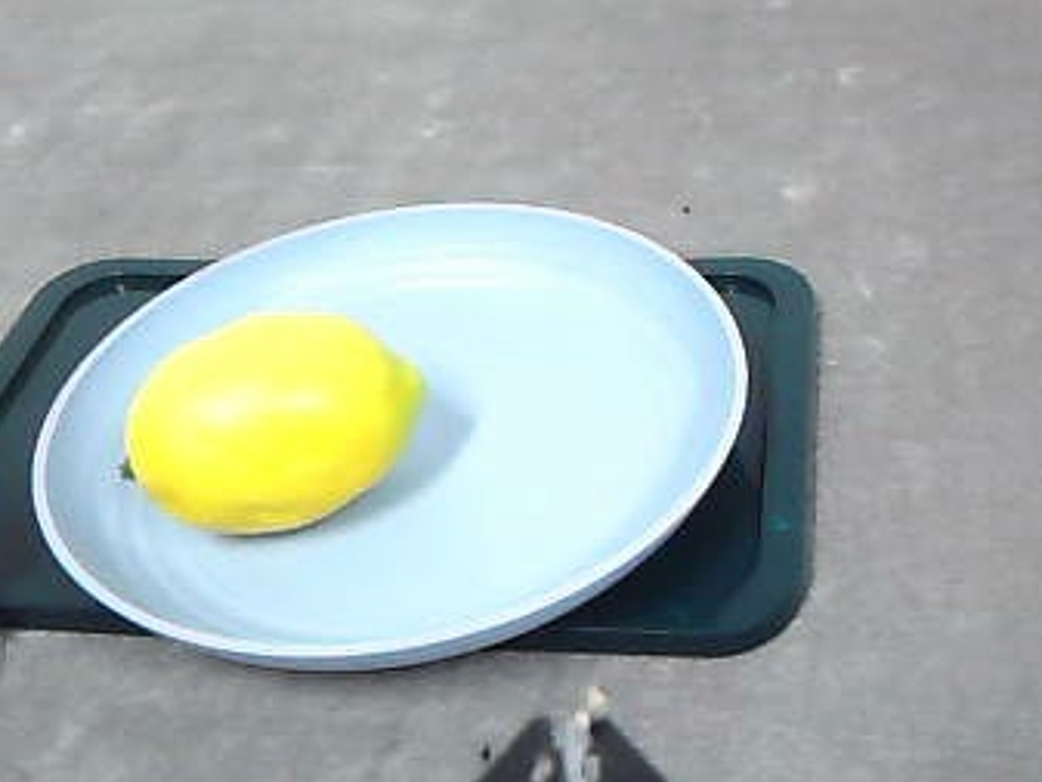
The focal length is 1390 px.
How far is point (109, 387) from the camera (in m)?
0.415
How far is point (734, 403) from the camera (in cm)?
37.3
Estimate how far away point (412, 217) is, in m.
0.463
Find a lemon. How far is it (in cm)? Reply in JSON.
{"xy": [273, 418], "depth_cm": 35.5}
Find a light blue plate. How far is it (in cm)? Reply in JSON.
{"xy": [576, 350], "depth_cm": 42.7}
